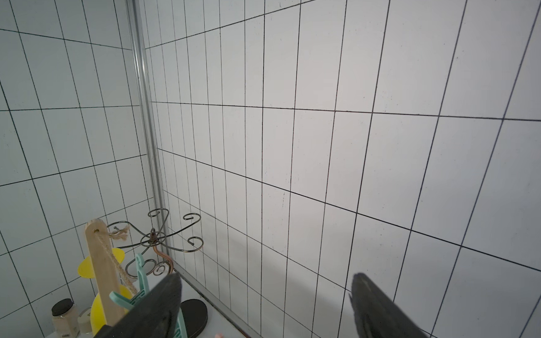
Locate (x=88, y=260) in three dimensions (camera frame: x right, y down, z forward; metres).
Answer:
(-0.365, 0.171, 0.408)

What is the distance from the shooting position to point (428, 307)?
0.336m

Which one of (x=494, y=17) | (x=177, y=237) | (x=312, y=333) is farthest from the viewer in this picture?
(x=177, y=237)

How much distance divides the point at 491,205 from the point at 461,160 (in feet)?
0.200

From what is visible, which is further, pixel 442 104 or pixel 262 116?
pixel 262 116

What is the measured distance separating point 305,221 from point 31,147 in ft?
2.388

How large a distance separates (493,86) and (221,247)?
673mm

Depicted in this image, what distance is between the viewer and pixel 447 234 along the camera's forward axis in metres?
0.298

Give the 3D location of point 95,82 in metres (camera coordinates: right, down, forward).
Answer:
(-0.535, -0.246, 0.613)

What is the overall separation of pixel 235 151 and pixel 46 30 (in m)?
0.569

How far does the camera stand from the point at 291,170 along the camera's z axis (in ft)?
1.423

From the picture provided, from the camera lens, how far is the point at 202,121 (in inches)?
22.74

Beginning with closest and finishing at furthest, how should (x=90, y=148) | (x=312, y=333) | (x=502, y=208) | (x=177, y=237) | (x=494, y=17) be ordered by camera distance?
(x=494, y=17) < (x=502, y=208) < (x=312, y=333) < (x=90, y=148) < (x=177, y=237)

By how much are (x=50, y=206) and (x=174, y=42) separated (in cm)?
56.7

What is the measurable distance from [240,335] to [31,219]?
0.663 metres

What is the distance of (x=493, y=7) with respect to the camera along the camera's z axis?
0.745ft

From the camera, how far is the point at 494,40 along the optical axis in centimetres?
23.2

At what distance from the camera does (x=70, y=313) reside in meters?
0.565

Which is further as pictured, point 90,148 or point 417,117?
point 90,148

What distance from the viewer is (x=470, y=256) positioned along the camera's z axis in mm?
289

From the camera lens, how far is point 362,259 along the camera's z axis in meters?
0.385

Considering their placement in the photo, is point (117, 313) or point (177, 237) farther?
point (177, 237)

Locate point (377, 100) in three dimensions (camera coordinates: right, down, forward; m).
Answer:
(0.159, -0.095, 0.311)
